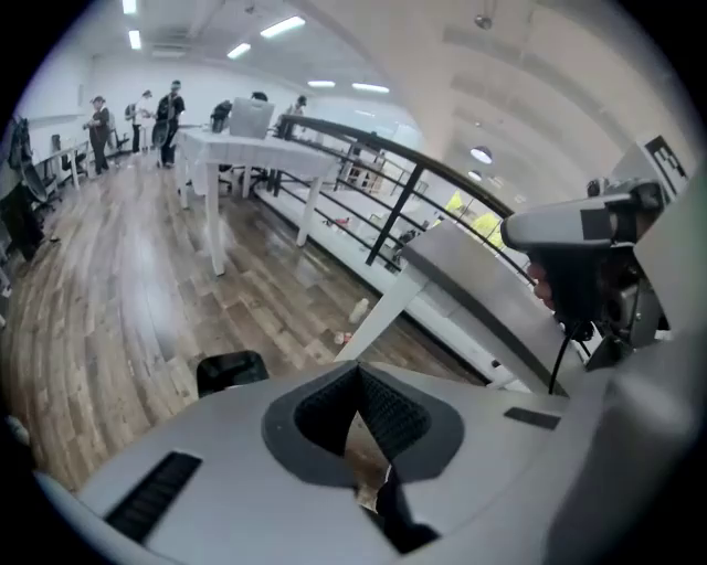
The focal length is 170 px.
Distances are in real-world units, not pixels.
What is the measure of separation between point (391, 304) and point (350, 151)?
2857mm

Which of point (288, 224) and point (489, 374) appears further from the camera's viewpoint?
point (288, 224)

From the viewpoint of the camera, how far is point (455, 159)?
484.4cm

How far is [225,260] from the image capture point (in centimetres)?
97.8

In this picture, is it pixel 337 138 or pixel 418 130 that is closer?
pixel 337 138

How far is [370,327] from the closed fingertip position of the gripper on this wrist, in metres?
0.334

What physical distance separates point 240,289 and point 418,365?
1217 mm

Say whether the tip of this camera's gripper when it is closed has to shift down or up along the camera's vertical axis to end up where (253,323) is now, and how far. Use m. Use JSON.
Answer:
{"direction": "down", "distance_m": 0.178}

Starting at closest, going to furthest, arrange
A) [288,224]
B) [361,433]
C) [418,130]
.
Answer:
[361,433], [288,224], [418,130]

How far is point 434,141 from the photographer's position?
4151mm

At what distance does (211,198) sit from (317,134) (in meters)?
2.642

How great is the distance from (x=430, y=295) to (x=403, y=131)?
586.0 centimetres

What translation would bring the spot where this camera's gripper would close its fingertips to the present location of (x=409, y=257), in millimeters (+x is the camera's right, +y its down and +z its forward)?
(91, -96, 199)

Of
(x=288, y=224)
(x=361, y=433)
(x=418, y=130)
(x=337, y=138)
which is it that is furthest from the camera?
(x=418, y=130)

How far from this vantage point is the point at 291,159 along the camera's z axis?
761 mm

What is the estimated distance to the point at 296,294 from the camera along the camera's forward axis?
104.0 cm

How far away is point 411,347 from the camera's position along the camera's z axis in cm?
108.7

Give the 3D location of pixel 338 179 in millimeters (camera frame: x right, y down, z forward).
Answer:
(-152, -827, 1250)

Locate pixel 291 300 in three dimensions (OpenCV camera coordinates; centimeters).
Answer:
(-40.7, 12.9, 98.8)

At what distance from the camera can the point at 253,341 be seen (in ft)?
2.362

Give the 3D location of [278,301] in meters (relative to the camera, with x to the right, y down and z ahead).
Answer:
(-0.469, 0.132, 0.946)

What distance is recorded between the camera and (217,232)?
2.348 ft

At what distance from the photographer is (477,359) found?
1.100 m

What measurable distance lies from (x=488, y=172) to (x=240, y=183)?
7.119 meters

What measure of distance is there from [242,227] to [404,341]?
1.627 meters

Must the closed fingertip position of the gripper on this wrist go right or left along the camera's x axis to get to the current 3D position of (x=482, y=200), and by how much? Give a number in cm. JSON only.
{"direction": "right", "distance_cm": 72.5}

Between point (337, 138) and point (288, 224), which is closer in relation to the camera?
point (288, 224)
